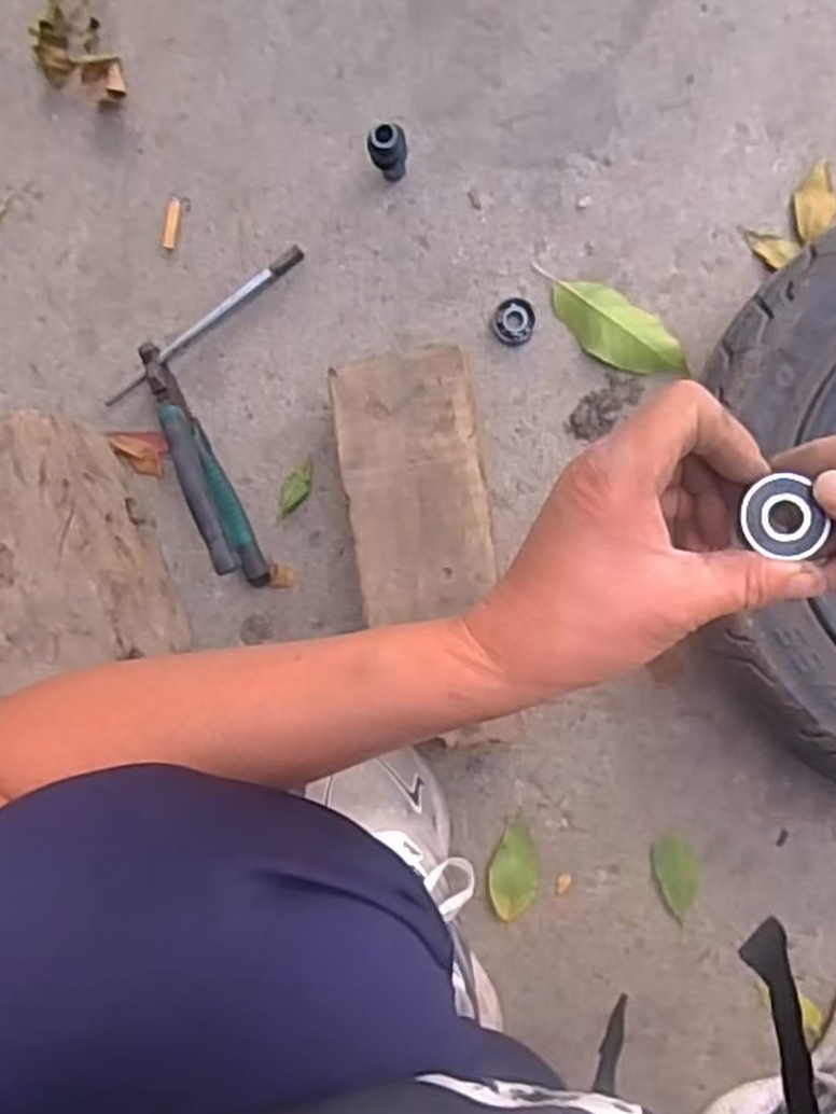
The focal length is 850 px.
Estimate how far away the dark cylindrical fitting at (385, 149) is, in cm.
59.7
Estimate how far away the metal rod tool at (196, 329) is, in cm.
64.2
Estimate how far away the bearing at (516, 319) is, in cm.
60.9
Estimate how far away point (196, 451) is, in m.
0.599
